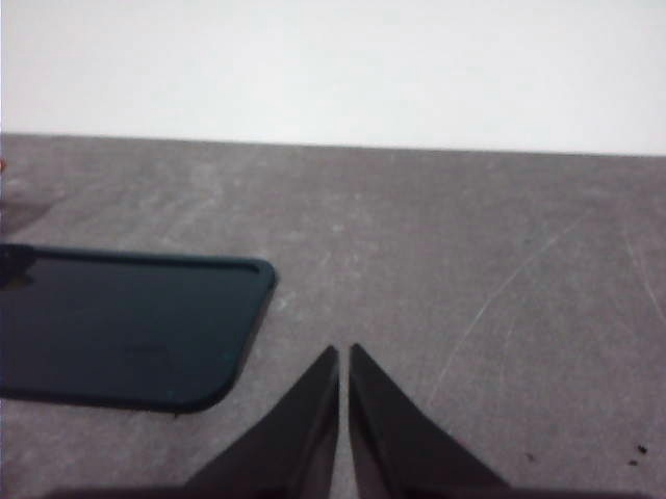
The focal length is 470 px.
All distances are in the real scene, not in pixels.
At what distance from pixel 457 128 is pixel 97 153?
1.682ft

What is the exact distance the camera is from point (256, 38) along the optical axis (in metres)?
0.649

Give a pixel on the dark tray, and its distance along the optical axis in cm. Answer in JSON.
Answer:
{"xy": [124, 321], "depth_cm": 33.8}

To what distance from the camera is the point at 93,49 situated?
677 millimetres

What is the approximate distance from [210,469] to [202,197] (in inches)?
19.48

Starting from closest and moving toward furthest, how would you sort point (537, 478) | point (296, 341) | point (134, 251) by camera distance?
1. point (537, 478)
2. point (296, 341)
3. point (134, 251)

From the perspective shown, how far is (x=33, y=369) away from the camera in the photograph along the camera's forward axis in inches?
11.63

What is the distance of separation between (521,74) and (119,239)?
1.779 ft

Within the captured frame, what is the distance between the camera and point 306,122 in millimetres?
694

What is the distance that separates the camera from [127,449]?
0.250 meters

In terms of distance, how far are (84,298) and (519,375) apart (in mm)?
319

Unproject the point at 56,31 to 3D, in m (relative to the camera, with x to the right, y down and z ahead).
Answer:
(-0.407, -0.310, 0.671)

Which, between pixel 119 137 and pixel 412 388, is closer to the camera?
pixel 412 388

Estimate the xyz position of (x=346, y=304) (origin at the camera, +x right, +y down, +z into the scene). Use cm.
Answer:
(0.4, 4.3, 36.2)

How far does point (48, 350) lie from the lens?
0.310 metres

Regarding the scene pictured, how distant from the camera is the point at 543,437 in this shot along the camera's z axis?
0.845ft

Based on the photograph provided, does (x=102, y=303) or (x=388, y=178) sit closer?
(x=102, y=303)

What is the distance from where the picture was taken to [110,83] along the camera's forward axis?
2.290 ft
